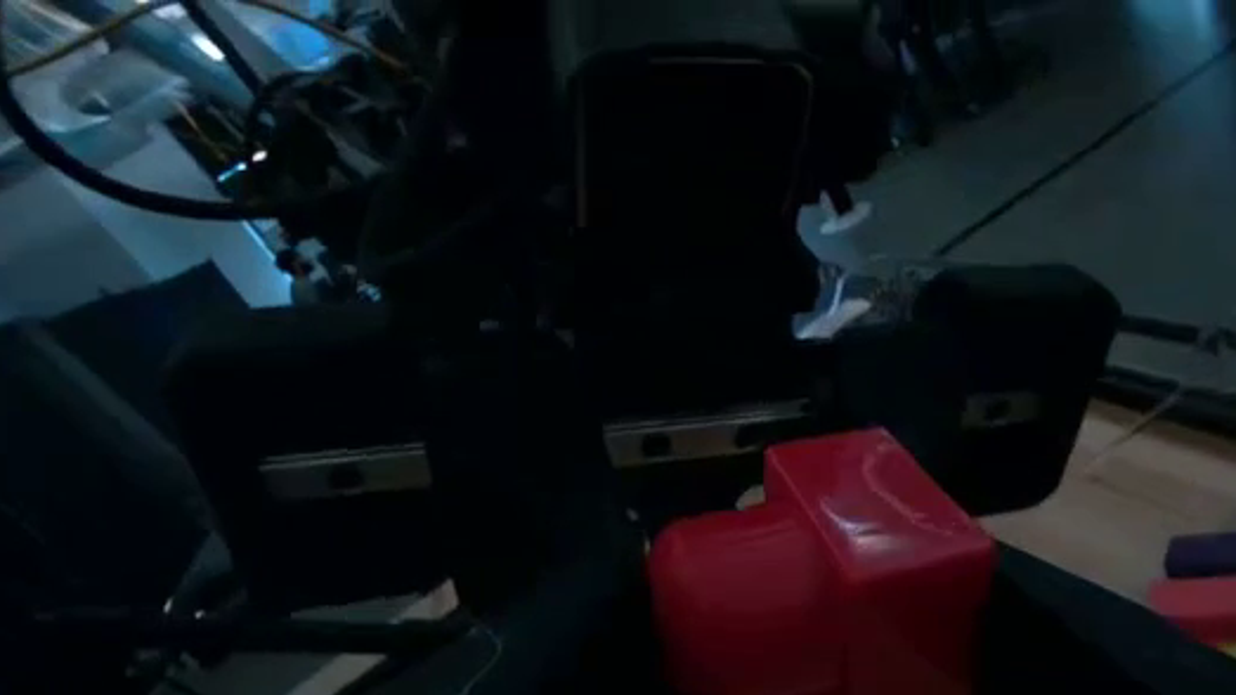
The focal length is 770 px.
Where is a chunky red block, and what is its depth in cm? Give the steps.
Location: (816, 587)
Opposite edges: (665, 640), (972, 640)
Apparent size = 972 - 665 = 307 px
Physical size ≈ 3.7 cm
Depth = focal length × physical size / apparent size = 770 × 3.7 / 307 = 9.3 cm
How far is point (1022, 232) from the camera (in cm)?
301.3
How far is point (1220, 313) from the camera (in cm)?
200.2
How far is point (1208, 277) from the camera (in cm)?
216.1
